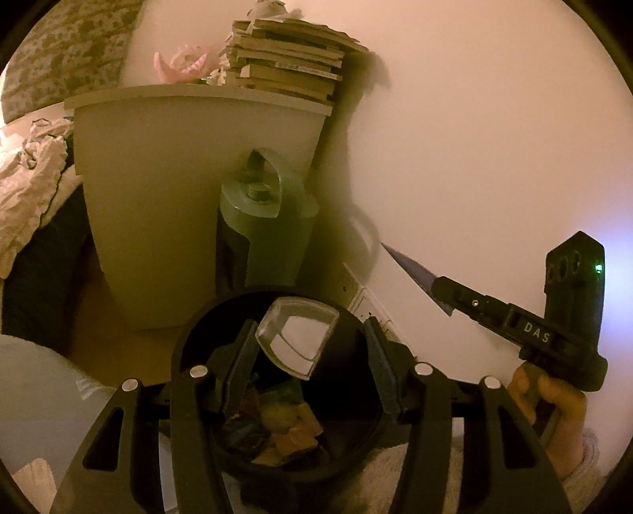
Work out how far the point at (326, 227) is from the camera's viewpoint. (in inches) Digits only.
23.1
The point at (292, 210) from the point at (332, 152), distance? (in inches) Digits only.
10.4
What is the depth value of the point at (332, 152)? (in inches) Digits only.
21.4
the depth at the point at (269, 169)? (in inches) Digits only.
18.4
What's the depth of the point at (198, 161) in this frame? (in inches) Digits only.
17.2
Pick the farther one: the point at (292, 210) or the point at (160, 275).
point at (160, 275)
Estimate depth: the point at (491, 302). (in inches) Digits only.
5.3
